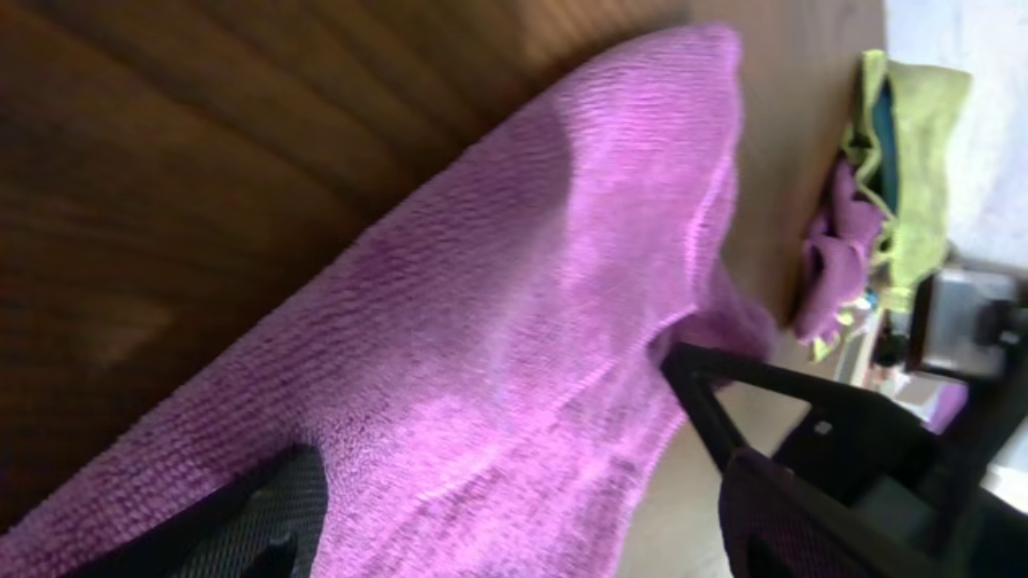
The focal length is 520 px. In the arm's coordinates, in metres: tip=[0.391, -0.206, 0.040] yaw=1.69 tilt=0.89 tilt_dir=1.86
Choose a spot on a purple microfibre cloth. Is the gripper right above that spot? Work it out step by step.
Purple microfibre cloth: at (844, 230)
Where the gripper would land: (399, 411)
Offset right in the image ≈ 0.420 m
Offset up in the image ≈ -0.022 m (measured parallel to the ground, though from here the point appears above the landing spot)
Image right, in the arm's axes = (cos(yaw), sin(yaw)) = (cos(1.69), sin(1.69)) = (-0.119, 0.993)
Image up, in the arm's axes = (-sin(yaw), cos(yaw)) = (-0.993, -0.119)
Move = offset right * image right + offset up * image up = 0.420 * (-0.119, 0.993) + (-0.022) * (-0.993, -0.119) = (-0.028, 0.420) m
New position = tip + move = (0.391, -0.206) + (-0.028, 0.420) = (0.363, 0.214) m
Length of the move = sqrt((-0.028)^2 + 0.420^2) = 0.421 m
Lined up (within 0.02 m)? 0.421 >= 0.02, so no
